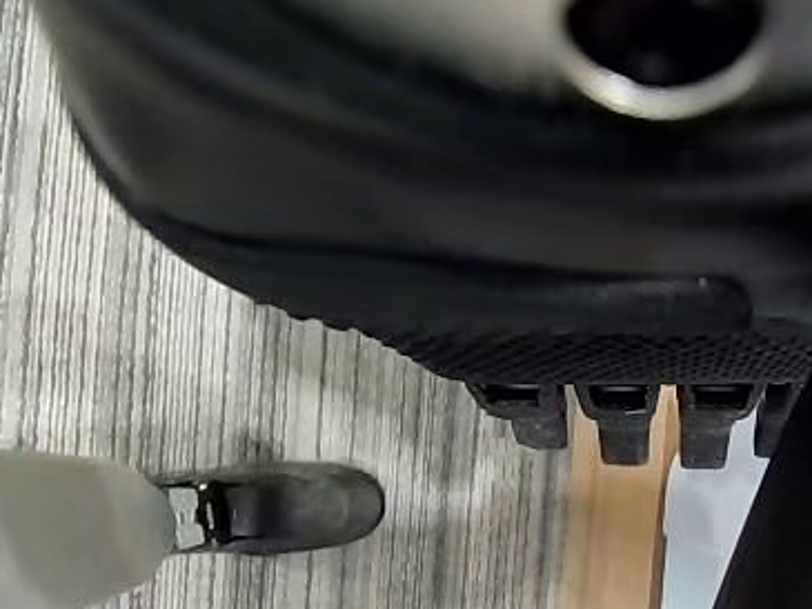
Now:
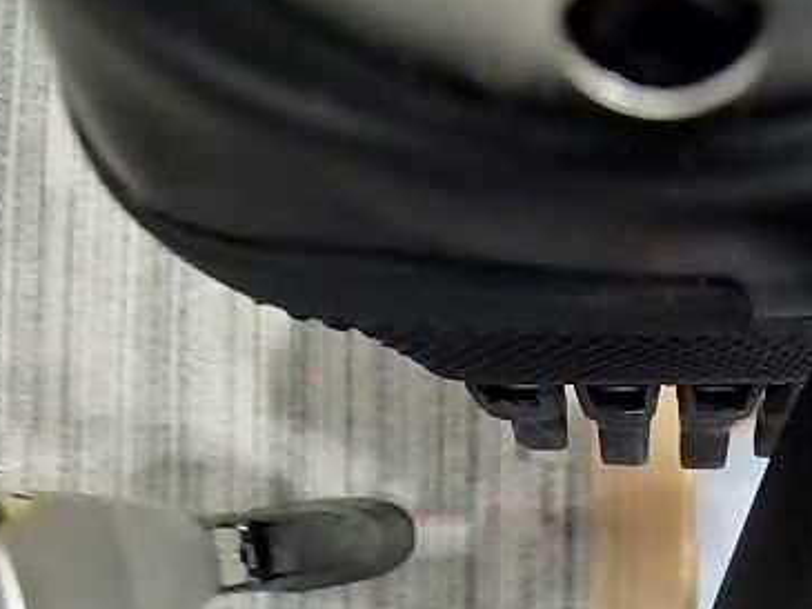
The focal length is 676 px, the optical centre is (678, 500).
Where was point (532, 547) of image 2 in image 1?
[505, 528]
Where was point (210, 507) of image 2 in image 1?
[170, 463]
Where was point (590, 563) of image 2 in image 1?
[564, 548]
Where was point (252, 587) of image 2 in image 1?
[210, 549]
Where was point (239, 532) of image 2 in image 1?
[197, 492]
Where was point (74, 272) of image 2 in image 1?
[42, 208]
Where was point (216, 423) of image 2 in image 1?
[183, 375]
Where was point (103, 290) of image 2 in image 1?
[72, 229]
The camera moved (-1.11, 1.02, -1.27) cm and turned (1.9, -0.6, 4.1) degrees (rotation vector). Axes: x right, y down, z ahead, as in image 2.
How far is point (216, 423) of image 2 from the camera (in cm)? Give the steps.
Match in image 1: (183, 375)
Lens distortion: small
With the camera's turn undone = (183, 375) rotated by (-1.9, 0.6, -4.1) degrees = (189, 434)
Parallax in x = 189 - 216 = -27 px
Pixels from centre = 189 - 678 = -489 px
Depth = (focal length * move right - pixels from centre * move ahead) / parallax = (676 * (-1.11) - (-489) * (-1.27)) / (-27) = (-750.36 - 621.03) / (-27) = -1371.39 / (-27) = 50.8 cm
